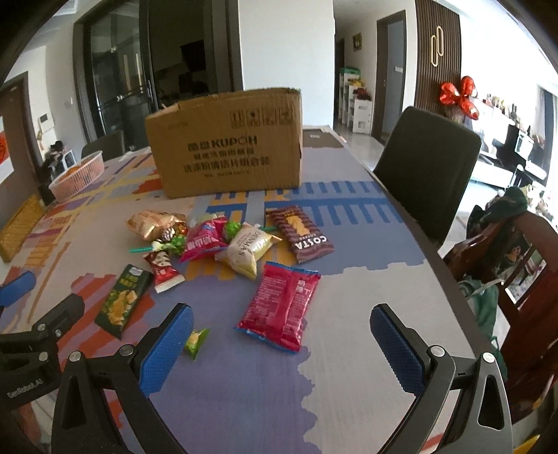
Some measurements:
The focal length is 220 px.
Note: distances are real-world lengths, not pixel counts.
What's the distance between pixel column 393, row 152 and pixel column 361, row 242? Answer: 24 inches.
please estimate depth for pixel column 289, row 273 Answer: 8 inches.
Estimate the camera's range to pixel column 412, row 139. Answer: 23 inches.
Which is at less depth: pixel column 302, row 366 or pixel column 376, row 242? Answer: Pixel column 302, row 366.
Tell me the distance from the camera to pixel column 447, row 154. Answer: 18 inches.
